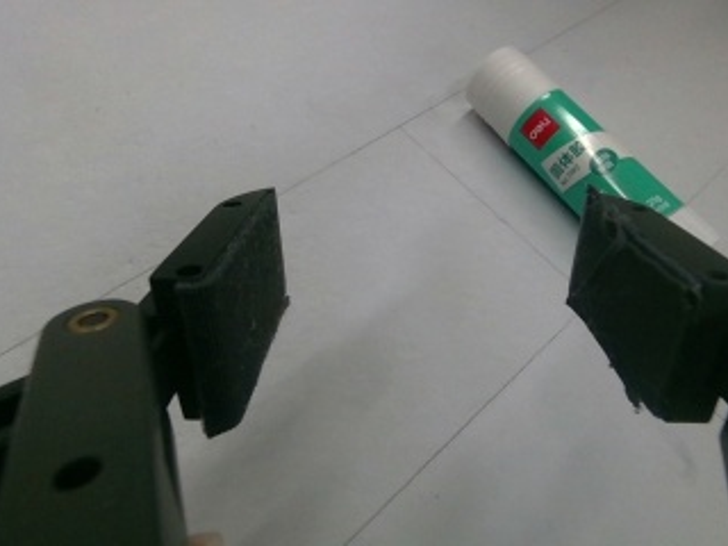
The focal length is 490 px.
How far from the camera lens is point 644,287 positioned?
0.080 m

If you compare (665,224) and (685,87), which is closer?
(665,224)

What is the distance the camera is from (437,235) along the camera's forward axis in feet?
0.525

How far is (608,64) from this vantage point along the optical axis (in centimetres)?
20.9

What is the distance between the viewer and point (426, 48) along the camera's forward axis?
205 mm

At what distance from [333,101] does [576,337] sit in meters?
0.121

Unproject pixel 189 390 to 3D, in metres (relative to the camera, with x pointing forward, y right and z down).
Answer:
(0.084, -0.029, 0.020)

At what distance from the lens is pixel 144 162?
0.543 feet

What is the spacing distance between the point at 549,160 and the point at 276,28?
0.408ft

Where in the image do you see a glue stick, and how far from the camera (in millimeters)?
(576, 142), 152 millimeters

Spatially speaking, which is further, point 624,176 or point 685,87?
point 685,87

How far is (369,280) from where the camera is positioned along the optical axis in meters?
0.150

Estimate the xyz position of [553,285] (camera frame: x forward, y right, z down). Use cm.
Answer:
(15.4, 6.1, 0.4)

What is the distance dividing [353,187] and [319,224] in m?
0.019

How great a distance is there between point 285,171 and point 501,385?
0.098 m

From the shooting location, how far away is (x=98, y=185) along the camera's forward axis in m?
0.160

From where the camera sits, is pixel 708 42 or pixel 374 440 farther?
pixel 708 42

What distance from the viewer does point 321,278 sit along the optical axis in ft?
0.489
